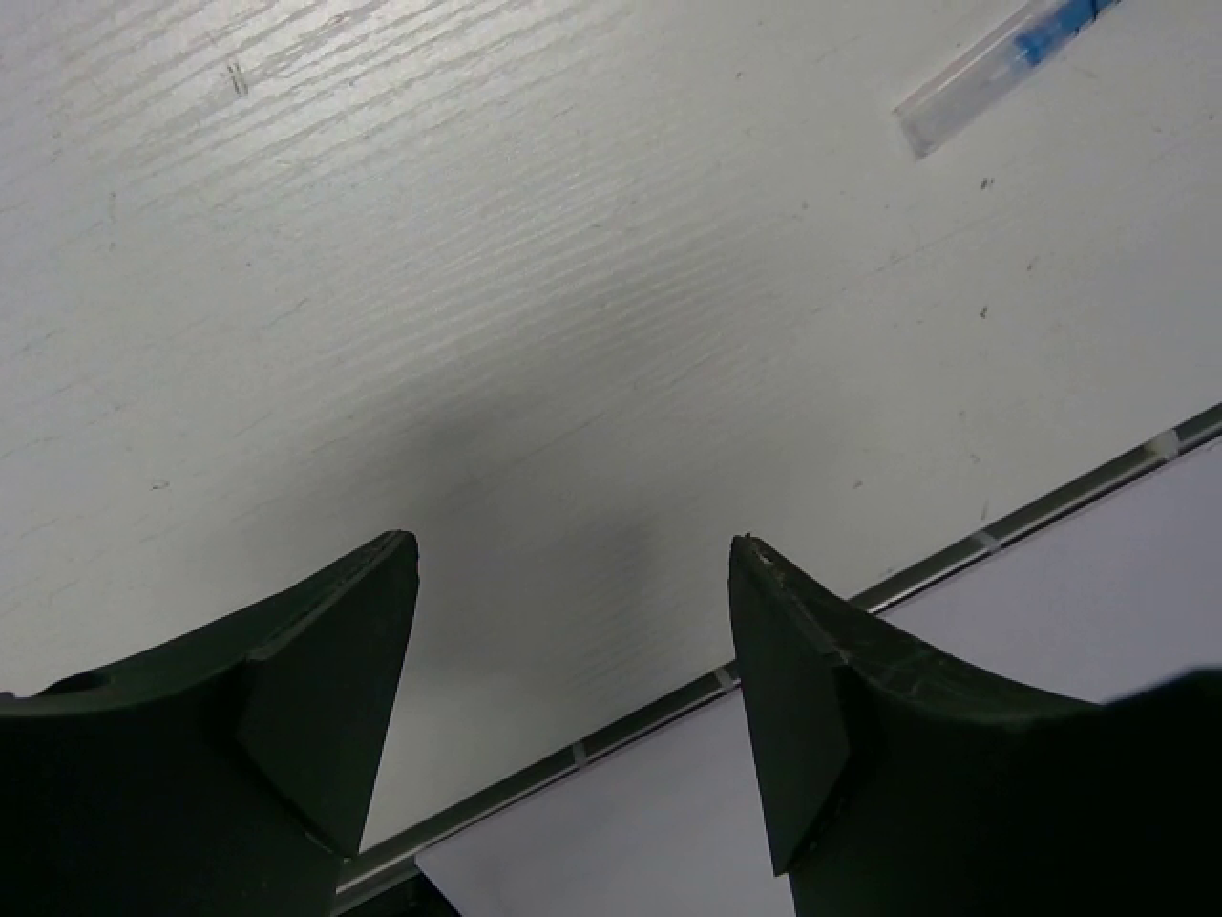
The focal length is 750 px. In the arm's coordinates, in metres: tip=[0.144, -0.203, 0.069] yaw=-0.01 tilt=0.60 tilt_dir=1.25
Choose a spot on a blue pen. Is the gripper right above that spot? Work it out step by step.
Blue pen: pixel (1028, 33)
Where the gripper would land: (535, 462)
Gap right in the picture ~ 0.123 m
Gap up in the picture ~ 0.106 m
Picture right, in the arm's axes = (cos(yaw), sin(yaw)) = (cos(-0.01), sin(-0.01)) = (1.000, -0.010)
Picture up, in the arm's axes = (-sin(yaw), cos(yaw)) = (0.010, 1.000)
Move = gap right * picture right + gap up * picture up = 0.123 * (1.000, -0.010) + 0.106 * (0.010, 1.000) = (0.124, 0.105) m
Target = tip + move = (0.144, -0.203) + (0.124, 0.105) = (0.268, -0.098) m
Distance to move = sqrt(0.124**2 + 0.105**2) = 0.162 m
Lined up (within 0.02 m)? 0.162 >= 0.02, so no
